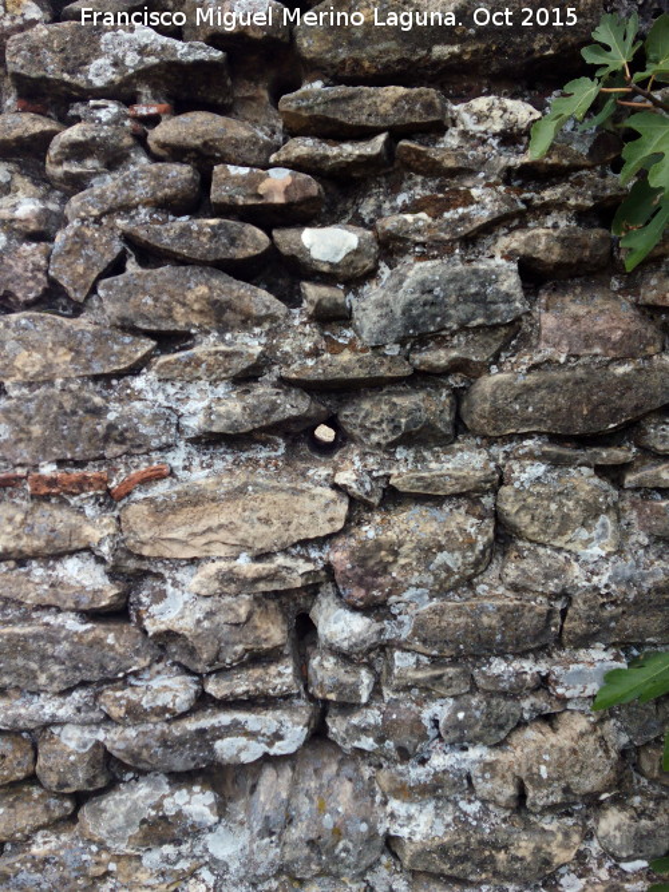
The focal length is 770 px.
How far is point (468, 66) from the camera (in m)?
1.129
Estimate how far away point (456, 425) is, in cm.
115.9
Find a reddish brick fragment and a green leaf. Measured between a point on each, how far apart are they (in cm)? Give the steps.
Reddish brick fragment: at (67, 483), depth ≈ 113.0 cm
Green leaf: at (562, 114), depth ≈ 99.8 cm
Offset across the image ≈ 84.6 cm
Depth offset = 113.0 - 99.8 = 13.2 cm
Total distance = sqrt(offset across the image^2 + depth offset^2) = sqrt(84.6^2 + 13.2^2) = 85.6 cm
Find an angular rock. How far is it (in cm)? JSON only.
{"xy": [230, 516], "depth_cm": 112.9}
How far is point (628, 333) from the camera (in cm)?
111.7
